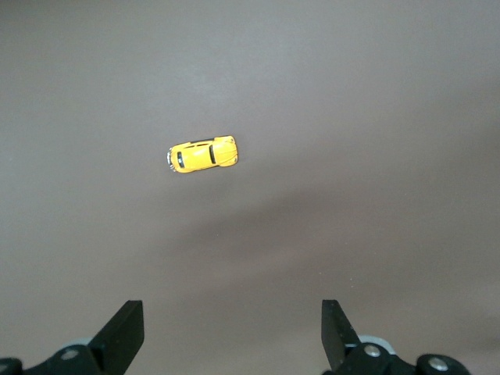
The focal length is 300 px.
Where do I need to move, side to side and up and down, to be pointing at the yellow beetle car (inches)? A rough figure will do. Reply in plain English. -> To point right at the yellow beetle car, I need to shift 3 in left and 3 in up.
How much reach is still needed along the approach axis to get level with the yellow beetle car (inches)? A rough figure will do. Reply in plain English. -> Along the gripper's pointing direction, the yellow beetle car lies ahead of the fingertips by 12 in.
